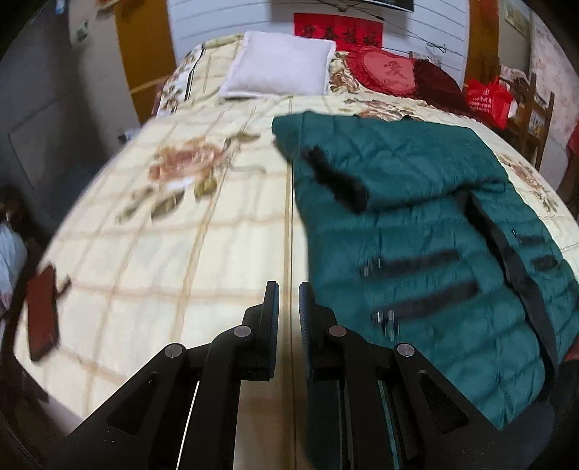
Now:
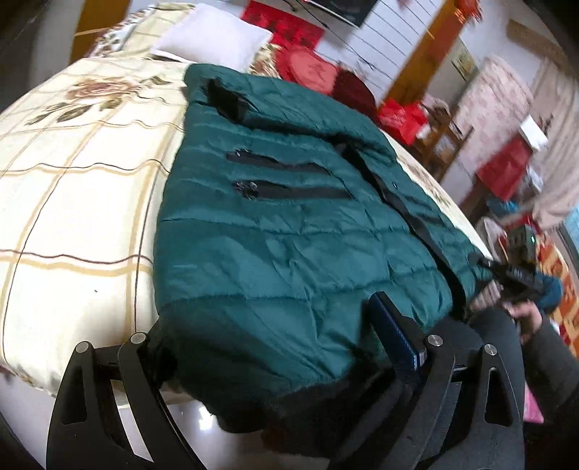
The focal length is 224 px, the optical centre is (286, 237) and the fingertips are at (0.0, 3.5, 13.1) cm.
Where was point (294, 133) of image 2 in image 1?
[416, 204]
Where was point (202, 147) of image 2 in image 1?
[333, 267]
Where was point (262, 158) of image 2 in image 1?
[394, 266]
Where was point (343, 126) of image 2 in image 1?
[462, 176]
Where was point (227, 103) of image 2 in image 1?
[340, 183]
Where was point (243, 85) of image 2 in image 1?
[349, 152]
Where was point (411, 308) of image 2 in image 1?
[504, 411]
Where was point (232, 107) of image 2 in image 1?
[348, 189]
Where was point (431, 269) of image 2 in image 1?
[533, 362]
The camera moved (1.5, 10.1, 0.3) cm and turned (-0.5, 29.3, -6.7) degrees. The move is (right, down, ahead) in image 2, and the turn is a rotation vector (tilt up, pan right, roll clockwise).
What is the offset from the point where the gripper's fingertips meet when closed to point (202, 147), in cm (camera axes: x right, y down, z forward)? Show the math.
Match in image 1: (333, 267)
Lens distortion: too large to triangulate
Depth ≈ 16.7 cm
Right of the camera ≈ -7.0 cm
Down from the camera ≈ -7.5 cm
From the fingertips = (right, down, depth) - fingertips = (-7.0, -7.5, 16.7) - (0.0, 3.5, 13.1) = (-7.0, -11.0, 3.6) cm
Would closing now pinch that exact spot? no
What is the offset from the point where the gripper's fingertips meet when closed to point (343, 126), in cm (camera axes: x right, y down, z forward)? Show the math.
Match in image 1: (462, 176)
Lens distortion: too large to triangulate
Depth ≈ 29.3 cm
Right of the camera ≈ 8.5 cm
Down from the camera ≈ -16.3 cm
From the fingertips = (right, down, depth) - fingertips = (8.5, -16.3, 29.3) - (0.0, 3.5, 13.1) = (8.5, -19.8, 16.2) cm
Would closing now pinch that exact spot? no
